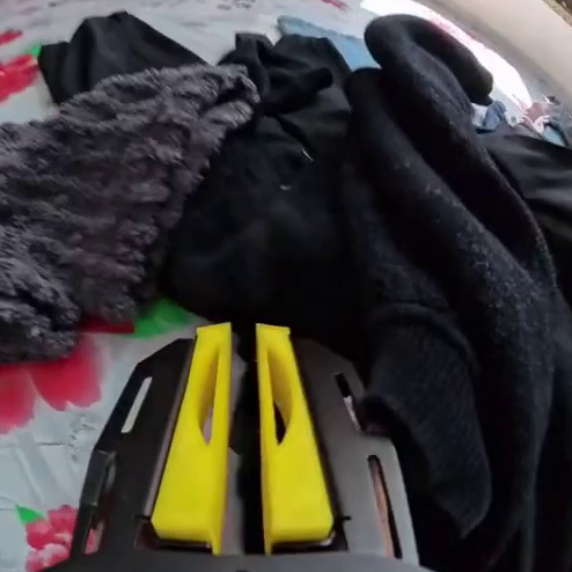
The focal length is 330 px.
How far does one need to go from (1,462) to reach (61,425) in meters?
0.064

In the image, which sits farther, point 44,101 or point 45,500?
point 44,101

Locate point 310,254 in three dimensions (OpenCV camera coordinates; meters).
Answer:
(0.016, -0.020, 0.207)

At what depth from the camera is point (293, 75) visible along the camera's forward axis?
0.384 m

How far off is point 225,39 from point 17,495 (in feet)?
2.210

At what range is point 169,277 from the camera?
24.1 centimetres

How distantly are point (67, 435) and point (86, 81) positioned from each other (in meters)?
0.430

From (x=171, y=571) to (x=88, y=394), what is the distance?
225 mm

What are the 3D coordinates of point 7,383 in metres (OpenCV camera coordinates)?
(-0.224, 0.074, 0.193)

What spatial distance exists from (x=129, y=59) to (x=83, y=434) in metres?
0.480

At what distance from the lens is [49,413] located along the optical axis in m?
0.196

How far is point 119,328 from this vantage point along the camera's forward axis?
0.240 metres

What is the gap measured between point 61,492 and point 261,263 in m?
0.228

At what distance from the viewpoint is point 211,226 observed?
23.3 centimetres

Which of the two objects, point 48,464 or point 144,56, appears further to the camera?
point 144,56

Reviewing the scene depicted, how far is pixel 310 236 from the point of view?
210mm

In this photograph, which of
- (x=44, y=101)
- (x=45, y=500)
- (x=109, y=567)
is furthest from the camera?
(x=44, y=101)

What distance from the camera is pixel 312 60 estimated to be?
45.0 centimetres

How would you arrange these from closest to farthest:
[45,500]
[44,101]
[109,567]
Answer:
1. [109,567]
2. [45,500]
3. [44,101]

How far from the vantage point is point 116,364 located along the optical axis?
0.755 ft

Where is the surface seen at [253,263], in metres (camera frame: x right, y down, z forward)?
(-0.022, -0.015, 0.220)

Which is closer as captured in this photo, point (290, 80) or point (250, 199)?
point (250, 199)

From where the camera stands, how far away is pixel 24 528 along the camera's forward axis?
0.148 meters
